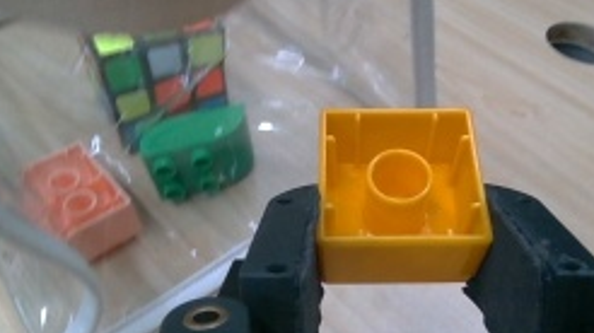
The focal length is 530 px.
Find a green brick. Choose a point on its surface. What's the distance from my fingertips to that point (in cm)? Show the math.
Where the fingertips would meet: at (398, 221), depth ≈ 11.2 cm
Green brick: at (199, 153), depth ≈ 22.7 cm
Forward = object depth - fingertip depth = 22.7 - 11.2 = 11.5 cm
Right of the fingertips ≈ -7.7 cm
Down from the fingertips ≈ -2.3 cm
Total distance = √(forward² + right² + down²) = √(11.5² + (-7.7)² + (-2.3)²) = 14.0 cm
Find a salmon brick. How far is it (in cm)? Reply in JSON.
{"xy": [80, 199], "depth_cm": 21.5}
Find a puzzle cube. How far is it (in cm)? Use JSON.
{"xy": [155, 68], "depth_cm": 23.5}
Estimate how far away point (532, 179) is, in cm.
27.0
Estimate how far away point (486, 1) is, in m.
0.382
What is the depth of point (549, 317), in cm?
6.9
